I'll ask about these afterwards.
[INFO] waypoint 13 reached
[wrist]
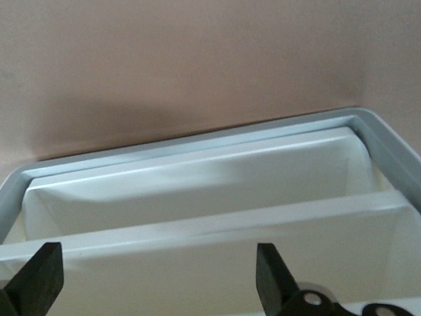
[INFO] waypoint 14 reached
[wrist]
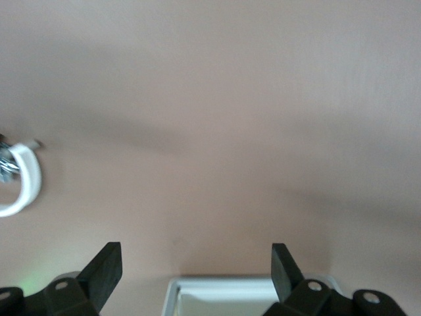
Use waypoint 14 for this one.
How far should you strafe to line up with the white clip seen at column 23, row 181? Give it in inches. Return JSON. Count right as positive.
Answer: {"right_in": -11.0}
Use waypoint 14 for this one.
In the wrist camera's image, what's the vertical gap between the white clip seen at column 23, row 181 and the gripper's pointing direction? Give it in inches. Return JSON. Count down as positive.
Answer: {"down_in": -0.5}
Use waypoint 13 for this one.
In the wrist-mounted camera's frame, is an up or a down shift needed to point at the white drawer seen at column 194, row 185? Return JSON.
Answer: {"result": "up"}
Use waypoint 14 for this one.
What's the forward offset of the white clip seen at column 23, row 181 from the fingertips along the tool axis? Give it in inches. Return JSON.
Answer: {"result_in": 8.7}
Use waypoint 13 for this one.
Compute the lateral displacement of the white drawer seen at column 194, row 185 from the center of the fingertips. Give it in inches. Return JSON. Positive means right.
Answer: {"right_in": 0.9}
